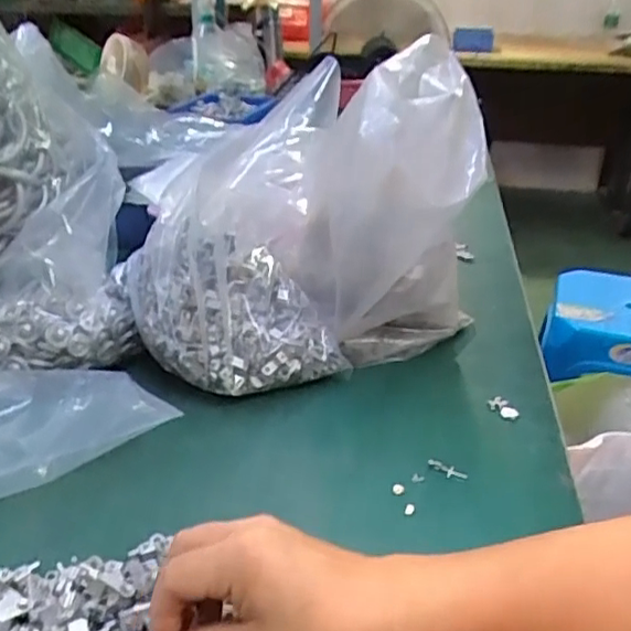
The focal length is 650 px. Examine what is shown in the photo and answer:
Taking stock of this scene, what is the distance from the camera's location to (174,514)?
1.501ft

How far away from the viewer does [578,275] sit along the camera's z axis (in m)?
1.248

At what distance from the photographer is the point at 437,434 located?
527 mm

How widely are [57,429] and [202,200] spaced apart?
0.773ft

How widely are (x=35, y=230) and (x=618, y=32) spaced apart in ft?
5.433

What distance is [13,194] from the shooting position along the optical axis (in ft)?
2.046

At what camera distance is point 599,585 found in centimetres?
29.7

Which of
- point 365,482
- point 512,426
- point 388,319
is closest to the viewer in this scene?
point 365,482

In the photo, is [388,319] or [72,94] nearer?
[388,319]

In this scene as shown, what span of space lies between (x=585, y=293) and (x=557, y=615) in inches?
39.52

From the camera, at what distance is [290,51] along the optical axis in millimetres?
1930

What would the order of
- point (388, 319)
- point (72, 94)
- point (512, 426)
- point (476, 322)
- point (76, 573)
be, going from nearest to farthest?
1. point (76, 573)
2. point (512, 426)
3. point (388, 319)
4. point (476, 322)
5. point (72, 94)

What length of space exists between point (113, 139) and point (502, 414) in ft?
1.806

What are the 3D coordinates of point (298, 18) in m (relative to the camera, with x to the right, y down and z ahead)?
(-0.042, -0.729, 1.595)

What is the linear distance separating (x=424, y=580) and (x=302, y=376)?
0.285 m

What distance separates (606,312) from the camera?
1168 millimetres

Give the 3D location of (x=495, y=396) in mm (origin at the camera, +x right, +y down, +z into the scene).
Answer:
(158, 71, 569)

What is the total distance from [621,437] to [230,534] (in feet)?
1.534

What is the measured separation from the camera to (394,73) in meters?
0.546

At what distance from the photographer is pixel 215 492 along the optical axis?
471 millimetres

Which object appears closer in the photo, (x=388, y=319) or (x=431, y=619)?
(x=431, y=619)

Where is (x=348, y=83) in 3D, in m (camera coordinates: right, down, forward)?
(0.061, -0.438, 1.227)

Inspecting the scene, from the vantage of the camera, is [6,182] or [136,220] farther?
[136,220]
